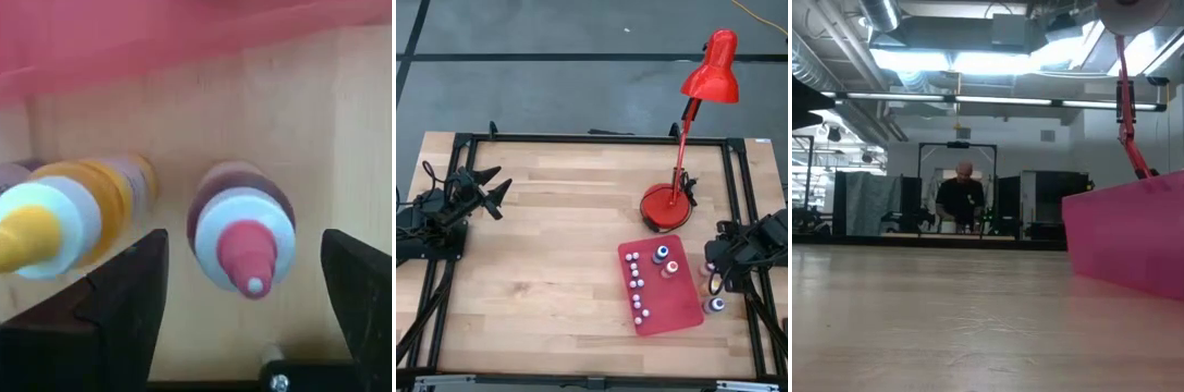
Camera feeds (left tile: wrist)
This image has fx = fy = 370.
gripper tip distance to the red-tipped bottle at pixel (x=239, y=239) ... 0.025 m
